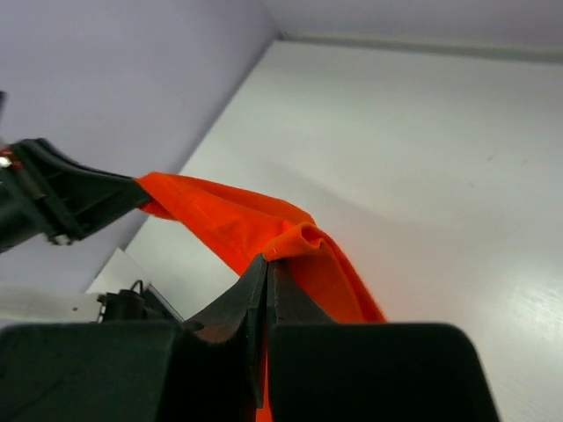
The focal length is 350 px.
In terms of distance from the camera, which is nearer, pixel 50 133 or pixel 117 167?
pixel 50 133

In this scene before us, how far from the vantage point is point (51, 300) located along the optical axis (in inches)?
21.83

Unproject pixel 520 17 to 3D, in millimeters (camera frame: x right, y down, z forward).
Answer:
(384, -319, 558)

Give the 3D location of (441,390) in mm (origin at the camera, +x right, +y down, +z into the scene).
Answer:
(14, 15, 29)

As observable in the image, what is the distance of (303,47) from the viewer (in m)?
0.873

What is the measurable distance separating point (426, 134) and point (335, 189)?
0.182 meters

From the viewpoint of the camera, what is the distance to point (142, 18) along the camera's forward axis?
28.24 inches

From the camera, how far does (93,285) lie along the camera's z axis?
33.61 inches

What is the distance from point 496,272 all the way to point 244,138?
0.584 meters

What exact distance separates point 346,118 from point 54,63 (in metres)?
0.567

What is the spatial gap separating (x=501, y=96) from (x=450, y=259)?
0.293m

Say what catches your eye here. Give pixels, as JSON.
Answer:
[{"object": "cloth", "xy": [254, 229]}]

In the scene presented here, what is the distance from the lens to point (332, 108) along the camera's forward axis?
2.402 feet

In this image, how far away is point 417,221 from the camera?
1.777 ft

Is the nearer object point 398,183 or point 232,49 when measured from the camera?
point 398,183

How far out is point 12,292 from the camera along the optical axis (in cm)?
52.7

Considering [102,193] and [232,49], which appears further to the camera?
[232,49]

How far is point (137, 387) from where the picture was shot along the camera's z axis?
0.098ft
